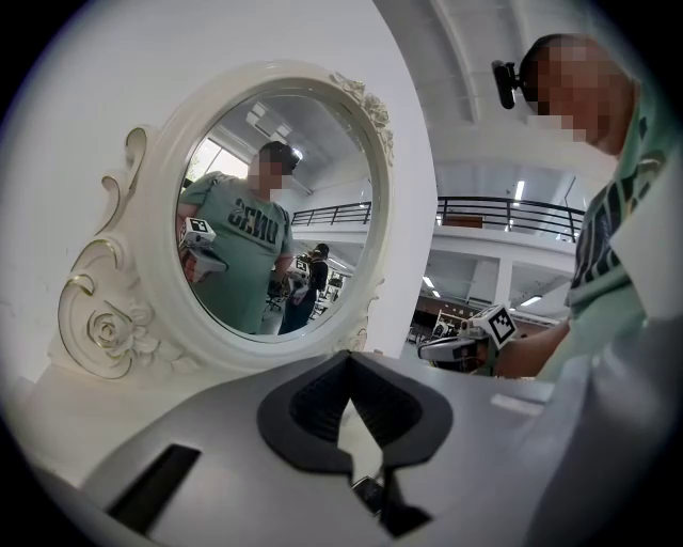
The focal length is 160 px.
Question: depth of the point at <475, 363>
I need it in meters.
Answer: Approximately 0.239 meters

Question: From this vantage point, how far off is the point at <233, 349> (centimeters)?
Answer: Approximately 20.3 centimeters

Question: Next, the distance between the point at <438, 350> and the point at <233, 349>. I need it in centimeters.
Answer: Approximately 34.4 centimeters

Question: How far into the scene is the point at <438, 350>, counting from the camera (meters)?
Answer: Approximately 0.252 meters

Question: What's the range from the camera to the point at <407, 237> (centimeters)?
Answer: Approximately 66.2 centimeters

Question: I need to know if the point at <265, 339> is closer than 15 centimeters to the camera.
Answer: No

